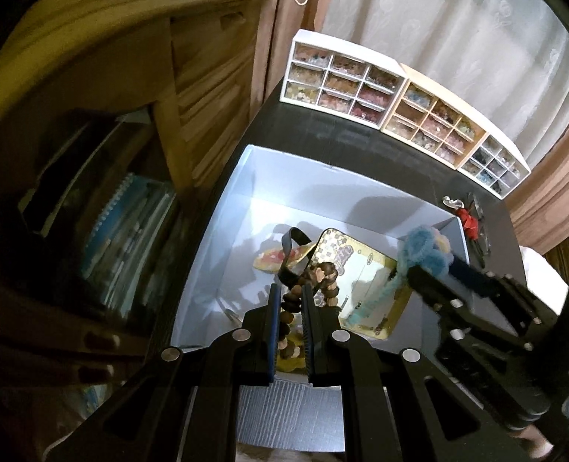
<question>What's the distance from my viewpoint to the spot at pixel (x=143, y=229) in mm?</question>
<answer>Approx. 333 millimeters</answer>
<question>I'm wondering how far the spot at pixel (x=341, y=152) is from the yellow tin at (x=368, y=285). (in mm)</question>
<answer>Approx. 198 millimeters</answer>
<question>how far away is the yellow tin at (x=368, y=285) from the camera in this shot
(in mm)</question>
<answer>Approx. 173 millimeters</answer>
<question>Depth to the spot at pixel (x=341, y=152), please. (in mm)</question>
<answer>Approx. 298 millimeters</answer>
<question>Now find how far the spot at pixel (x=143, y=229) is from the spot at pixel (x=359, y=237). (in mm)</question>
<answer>Approx. 330 millimeters</answer>
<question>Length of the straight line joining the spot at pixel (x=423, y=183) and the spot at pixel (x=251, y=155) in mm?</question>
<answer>Approx. 273 millimeters</answer>
